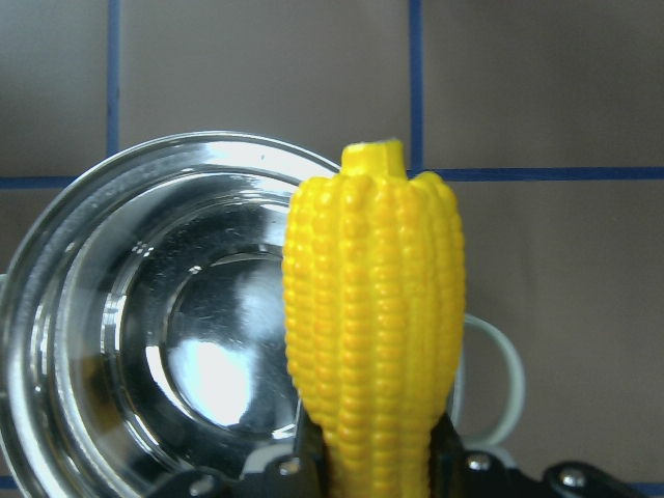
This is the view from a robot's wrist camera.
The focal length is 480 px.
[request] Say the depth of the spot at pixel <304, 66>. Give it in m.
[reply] 0.383m
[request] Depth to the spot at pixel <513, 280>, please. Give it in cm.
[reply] 36.9cm
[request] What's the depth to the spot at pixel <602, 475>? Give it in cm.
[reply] 10.6cm
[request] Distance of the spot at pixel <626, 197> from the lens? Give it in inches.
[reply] 14.5in
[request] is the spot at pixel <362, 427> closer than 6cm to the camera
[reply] no
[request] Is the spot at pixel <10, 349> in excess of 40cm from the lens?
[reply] no
